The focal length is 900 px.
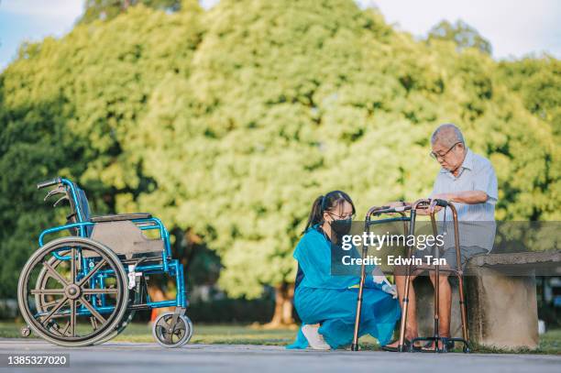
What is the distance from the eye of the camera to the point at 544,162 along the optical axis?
2166 cm

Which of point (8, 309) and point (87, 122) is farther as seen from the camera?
point (8, 309)

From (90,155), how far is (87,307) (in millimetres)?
15308

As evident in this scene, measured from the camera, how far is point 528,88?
25.0 meters

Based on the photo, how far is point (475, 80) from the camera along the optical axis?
21.2m

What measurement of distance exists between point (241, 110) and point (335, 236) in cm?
1294

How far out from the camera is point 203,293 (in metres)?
43.9

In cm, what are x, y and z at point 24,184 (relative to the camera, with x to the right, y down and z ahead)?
(-591, -4, 2081)

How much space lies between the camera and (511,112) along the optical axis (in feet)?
71.6

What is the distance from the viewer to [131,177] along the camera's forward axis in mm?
20922

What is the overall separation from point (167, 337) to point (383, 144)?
1279cm

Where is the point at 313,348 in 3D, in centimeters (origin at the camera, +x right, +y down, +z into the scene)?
(25, 119, 664)

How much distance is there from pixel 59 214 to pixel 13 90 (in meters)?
3.96

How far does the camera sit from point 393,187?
18609 millimetres

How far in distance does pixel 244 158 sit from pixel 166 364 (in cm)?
1480

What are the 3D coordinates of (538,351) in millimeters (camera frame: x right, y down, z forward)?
(1874, 1198, 6551)

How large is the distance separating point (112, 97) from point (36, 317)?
1523 centimetres

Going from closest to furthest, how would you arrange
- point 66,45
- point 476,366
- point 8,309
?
point 476,366 → point 66,45 → point 8,309

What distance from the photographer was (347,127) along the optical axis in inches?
754

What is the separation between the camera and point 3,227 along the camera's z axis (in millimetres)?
21219

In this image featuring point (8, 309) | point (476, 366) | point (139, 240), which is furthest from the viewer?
point (8, 309)

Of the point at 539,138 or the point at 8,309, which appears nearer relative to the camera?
the point at 539,138

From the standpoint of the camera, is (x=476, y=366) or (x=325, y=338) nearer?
(x=476, y=366)
